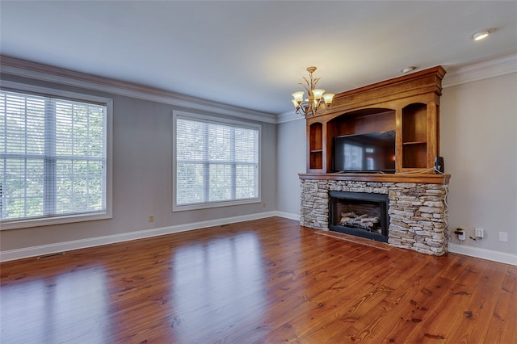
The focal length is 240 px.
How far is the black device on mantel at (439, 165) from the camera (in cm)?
349.4
